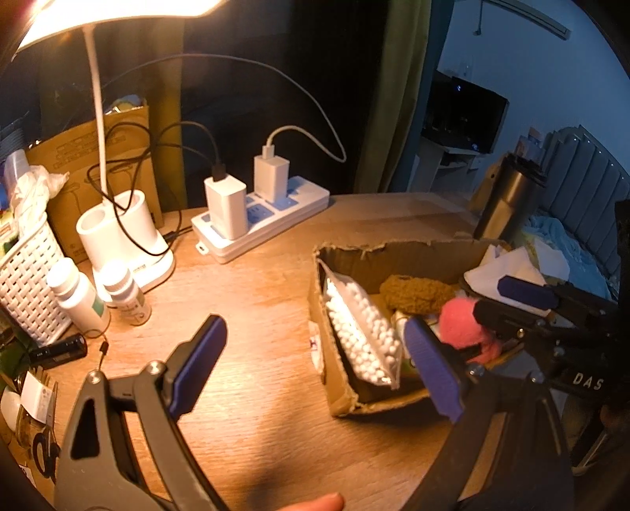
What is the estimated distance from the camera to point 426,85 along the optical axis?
70.4 cm

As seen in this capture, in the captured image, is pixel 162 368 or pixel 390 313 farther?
pixel 390 313

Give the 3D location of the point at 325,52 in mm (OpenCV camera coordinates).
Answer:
(37, -633, 556)

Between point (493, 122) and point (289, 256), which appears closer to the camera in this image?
point (289, 256)

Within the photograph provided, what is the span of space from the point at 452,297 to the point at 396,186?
3.066 ft

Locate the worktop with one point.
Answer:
(256, 314)

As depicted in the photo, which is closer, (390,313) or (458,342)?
(458,342)

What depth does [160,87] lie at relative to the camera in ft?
0.749

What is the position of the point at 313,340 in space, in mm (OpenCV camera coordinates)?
(0, 65, 175)

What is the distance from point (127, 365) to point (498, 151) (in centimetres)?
220.3

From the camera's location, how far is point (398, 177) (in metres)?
0.975

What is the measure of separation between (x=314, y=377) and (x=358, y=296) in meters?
0.085

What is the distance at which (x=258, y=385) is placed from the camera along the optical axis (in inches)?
6.67

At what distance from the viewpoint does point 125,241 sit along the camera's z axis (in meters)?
0.193

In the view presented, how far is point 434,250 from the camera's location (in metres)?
0.221

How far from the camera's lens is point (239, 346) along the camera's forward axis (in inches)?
7.55

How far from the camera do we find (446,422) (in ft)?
0.496

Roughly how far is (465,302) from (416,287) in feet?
0.145
